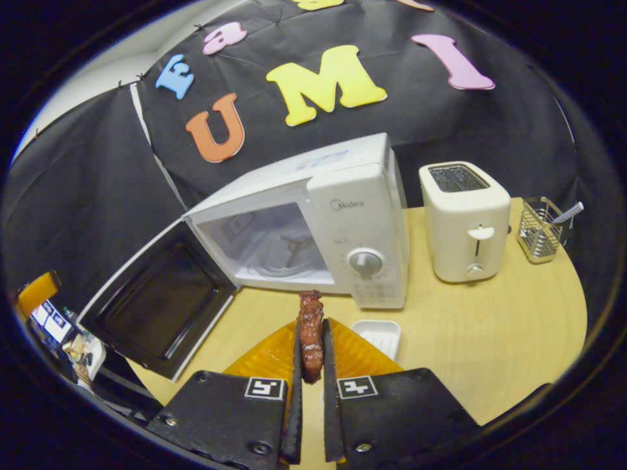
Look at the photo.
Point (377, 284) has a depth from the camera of 28.2 centimetres.
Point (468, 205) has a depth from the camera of 22.4 centimetres.
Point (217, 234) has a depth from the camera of 43.9 centimetres.
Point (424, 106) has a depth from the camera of 45.4 centimetres.
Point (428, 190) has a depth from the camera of 29.8 centimetres.
